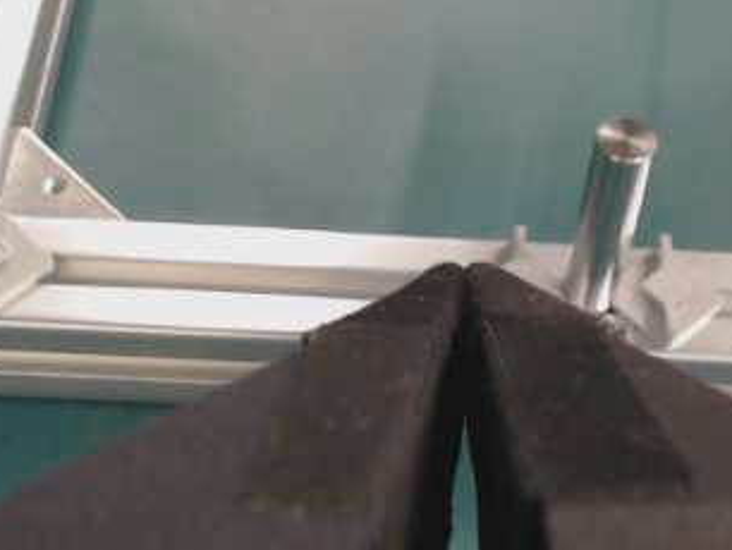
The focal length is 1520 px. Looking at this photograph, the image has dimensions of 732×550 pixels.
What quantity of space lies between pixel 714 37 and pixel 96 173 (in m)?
0.175

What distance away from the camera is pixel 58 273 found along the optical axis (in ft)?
1.112

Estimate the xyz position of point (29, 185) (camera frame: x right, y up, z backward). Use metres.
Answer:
(-0.078, 0.021, -0.356)

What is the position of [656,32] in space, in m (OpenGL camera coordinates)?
(0.082, 0.068, -0.426)

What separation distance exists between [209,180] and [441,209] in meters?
0.059

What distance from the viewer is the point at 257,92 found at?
15.98 inches

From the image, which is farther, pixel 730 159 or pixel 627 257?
pixel 730 159

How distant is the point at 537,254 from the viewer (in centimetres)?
34.3

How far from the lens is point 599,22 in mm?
427

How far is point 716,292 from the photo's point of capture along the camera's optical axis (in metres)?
0.335

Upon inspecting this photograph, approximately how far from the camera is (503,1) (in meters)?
0.431

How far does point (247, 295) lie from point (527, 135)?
101 mm

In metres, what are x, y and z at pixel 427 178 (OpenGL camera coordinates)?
(0.016, 0.025, -0.389)

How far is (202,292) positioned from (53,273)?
0.033 m

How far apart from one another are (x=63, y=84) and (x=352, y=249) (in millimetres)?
108

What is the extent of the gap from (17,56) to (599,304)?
156 mm

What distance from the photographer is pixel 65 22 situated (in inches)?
16.13

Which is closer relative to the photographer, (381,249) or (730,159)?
(381,249)

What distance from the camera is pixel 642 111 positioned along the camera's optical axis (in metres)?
0.407

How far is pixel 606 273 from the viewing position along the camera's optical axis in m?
0.324
